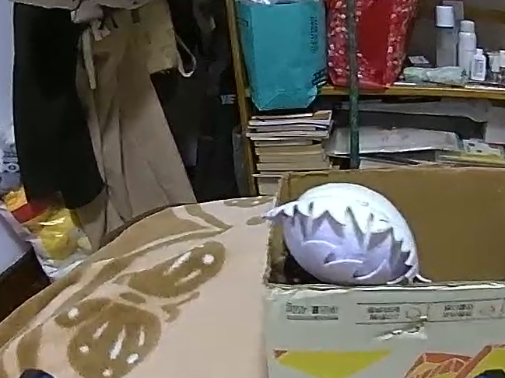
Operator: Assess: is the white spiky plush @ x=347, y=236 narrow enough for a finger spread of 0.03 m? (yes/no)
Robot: no
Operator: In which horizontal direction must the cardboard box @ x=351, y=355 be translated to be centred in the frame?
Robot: left
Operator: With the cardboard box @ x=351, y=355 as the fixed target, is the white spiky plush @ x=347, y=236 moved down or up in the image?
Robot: down
